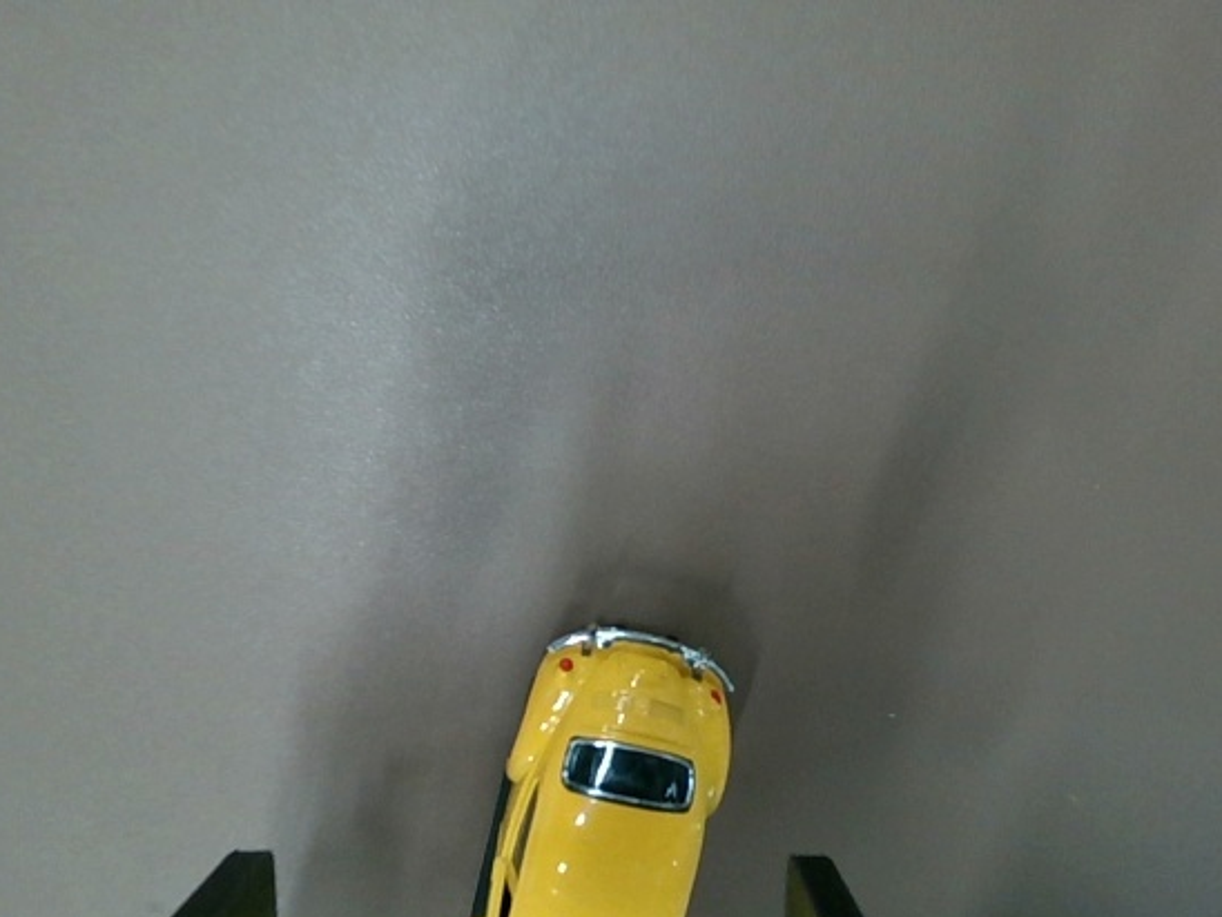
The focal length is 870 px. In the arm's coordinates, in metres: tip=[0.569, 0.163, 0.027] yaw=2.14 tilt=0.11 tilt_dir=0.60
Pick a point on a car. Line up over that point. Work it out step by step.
Car: pixel (618, 764)
Going straight down, the gripper lands at: (534, 872)
Gap right in the picture ~ 0.017 m
Gap up in the picture ~ 0.021 m
Picture right, in the arm's axes = (cos(yaw), sin(yaw)) = (cos(2.14), sin(2.14)) = (-0.539, 0.842)
Picture up, in the arm's axes = (-sin(yaw), cos(yaw)) = (-0.842, -0.539)
Move = gap right * picture right + gap up * picture up = 0.017 * (-0.539, 0.842) + 0.021 * (-0.842, -0.539) = (-0.027, 0.003) m
Target = tip + move = (0.569, 0.163) + (-0.027, 0.003) = (0.542, 0.166) m
Distance to move = sqrt((-0.027)**2 + 0.003**2) = 0.027 m
Lined up before the move (within 0.02 m)? 0.027 >= 0.02, so no
